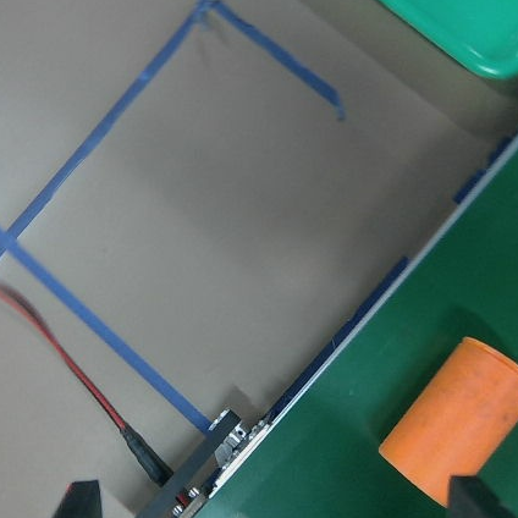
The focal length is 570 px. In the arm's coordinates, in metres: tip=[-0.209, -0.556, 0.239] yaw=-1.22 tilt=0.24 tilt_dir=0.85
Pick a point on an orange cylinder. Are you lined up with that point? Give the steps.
Orange cylinder: at (479, 395)
Where the gripper would land: (284, 413)
Offset right in the image ≈ 0.103 m
Offset up in the image ≈ 0.012 m
Image right, in the arm's axes = (cos(yaw), sin(yaw)) = (cos(-1.22), sin(-1.22)) = (0.344, -0.939)
Image up, in the arm's axes = (-sin(yaw), cos(yaw)) = (0.939, 0.344)
Move = offset right · image right + offset up · image up = 0.103 · (0.344, -0.939) + 0.012 · (0.939, 0.344) = (0.047, -0.093) m
Goal = tip + move = (-0.209, -0.556) + (0.047, -0.093) = (-0.162, -0.649) m
Distance to move = √(0.047² + (-0.093)²) = 0.104 m
Lined up (within 0.02 m)? 0.104 ≥ 0.02, so no
